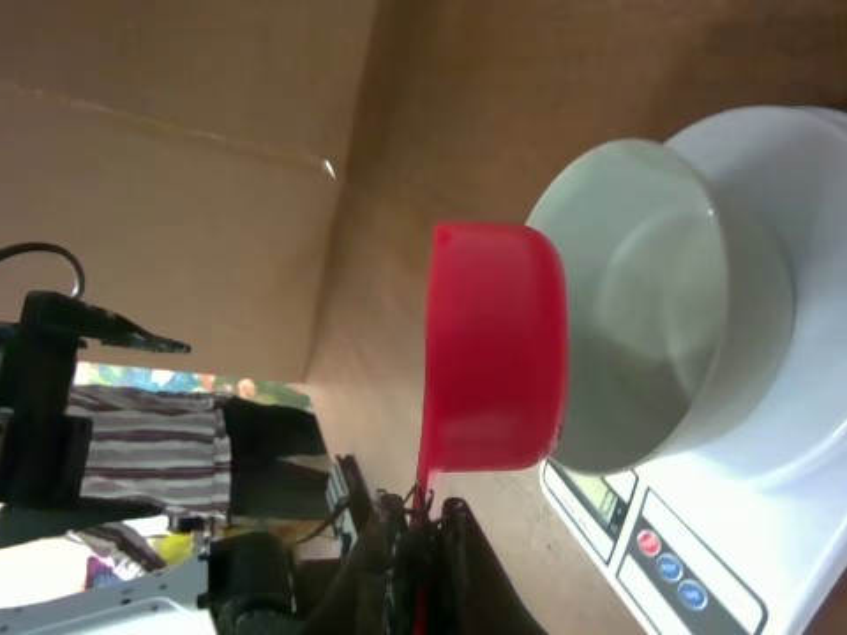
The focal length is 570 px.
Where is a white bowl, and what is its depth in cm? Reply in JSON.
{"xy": [674, 270], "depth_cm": 23.2}
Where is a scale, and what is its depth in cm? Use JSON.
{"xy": [722, 530], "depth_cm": 21.9}
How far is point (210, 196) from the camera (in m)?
0.93
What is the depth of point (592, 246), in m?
0.26
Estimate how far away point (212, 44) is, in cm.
85.4
